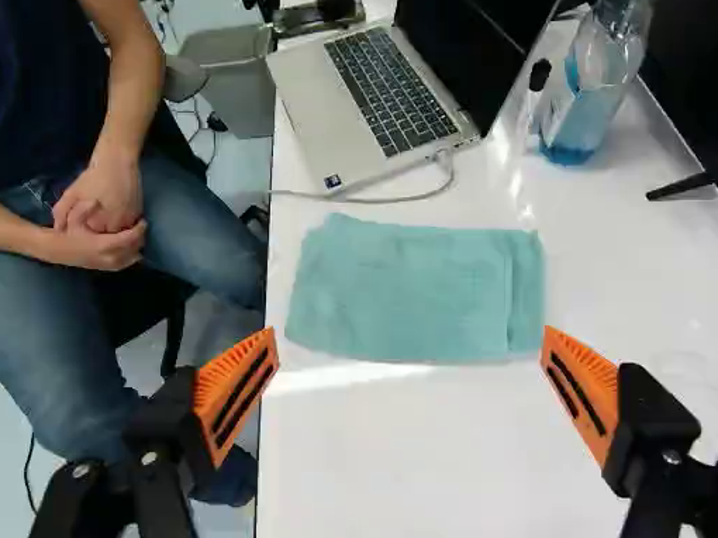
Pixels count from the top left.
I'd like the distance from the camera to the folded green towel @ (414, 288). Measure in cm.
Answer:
around 32.9 cm
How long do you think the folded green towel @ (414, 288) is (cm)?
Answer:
around 23.9 cm
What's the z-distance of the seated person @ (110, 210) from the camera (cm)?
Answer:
around 52.6 cm
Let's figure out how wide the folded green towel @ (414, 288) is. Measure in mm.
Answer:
around 138 mm
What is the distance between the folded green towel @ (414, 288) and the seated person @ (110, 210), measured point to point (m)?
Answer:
around 0.527 m
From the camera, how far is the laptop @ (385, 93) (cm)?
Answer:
around 47.2 cm
